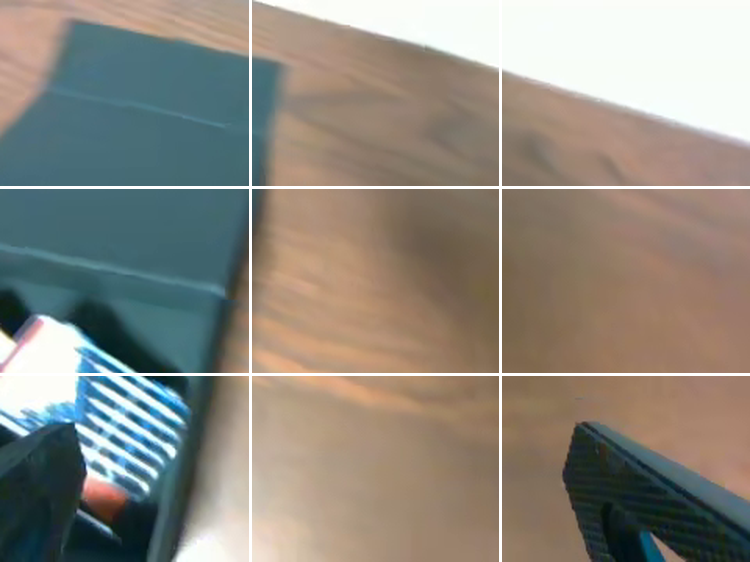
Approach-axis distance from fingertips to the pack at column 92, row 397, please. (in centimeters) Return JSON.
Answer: {"estimate_cm": 21.2}
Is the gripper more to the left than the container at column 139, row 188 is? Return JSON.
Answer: {"estimate": false}
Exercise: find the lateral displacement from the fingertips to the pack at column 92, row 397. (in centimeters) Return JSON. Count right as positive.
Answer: {"right_cm": -16.0}
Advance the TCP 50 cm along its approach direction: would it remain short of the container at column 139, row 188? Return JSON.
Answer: {"estimate": false}
